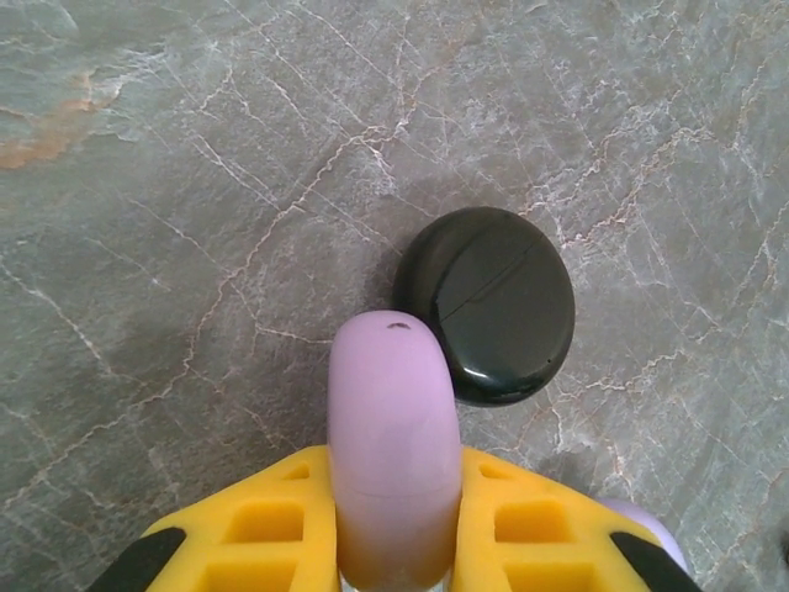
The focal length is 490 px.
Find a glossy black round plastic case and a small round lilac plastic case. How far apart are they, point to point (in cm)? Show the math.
Glossy black round plastic case: at (487, 304), depth ≈ 11.1 cm
Small round lilac plastic case: at (392, 395), depth ≈ 6.9 cm
Gap in the image plane ≈ 2.5 cm
Depth gap = 11.1 − 6.9 = 4.2 cm
Distance = √(gap in the image plane² + depth gap²) = √(2.5² + 4.2²) = 4.9 cm
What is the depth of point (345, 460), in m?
0.067
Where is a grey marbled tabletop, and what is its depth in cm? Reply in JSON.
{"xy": [185, 185], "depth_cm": 10.6}
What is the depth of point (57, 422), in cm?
9.0
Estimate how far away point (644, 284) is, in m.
0.165
